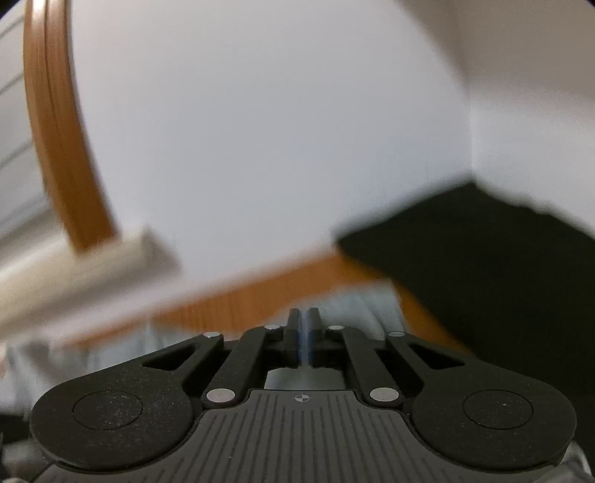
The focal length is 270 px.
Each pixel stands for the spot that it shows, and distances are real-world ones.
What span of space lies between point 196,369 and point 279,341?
0.115ft

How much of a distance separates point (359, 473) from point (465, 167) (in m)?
0.61

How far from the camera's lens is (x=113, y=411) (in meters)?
0.04

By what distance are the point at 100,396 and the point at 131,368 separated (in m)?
0.01

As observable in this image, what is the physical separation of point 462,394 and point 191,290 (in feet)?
1.28

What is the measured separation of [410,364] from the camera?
0.07m

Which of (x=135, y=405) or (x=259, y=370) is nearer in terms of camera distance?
(x=135, y=405)

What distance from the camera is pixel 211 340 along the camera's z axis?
8.4 centimetres

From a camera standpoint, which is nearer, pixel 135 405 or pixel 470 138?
pixel 135 405

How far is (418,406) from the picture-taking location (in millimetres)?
51

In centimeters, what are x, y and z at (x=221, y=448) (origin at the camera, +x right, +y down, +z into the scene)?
(-1.4, 3.6, 4.1)

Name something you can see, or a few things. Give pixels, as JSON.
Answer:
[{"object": "grey sweatshirt", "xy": [356, 308]}]

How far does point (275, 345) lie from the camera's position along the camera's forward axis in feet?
0.30

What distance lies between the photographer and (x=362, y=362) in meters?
0.07

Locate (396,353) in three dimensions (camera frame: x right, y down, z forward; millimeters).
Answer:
(30, 31, 77)

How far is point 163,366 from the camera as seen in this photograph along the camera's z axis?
0.07m

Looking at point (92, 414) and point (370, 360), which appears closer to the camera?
point (92, 414)

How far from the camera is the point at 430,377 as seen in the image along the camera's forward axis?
2.38 inches
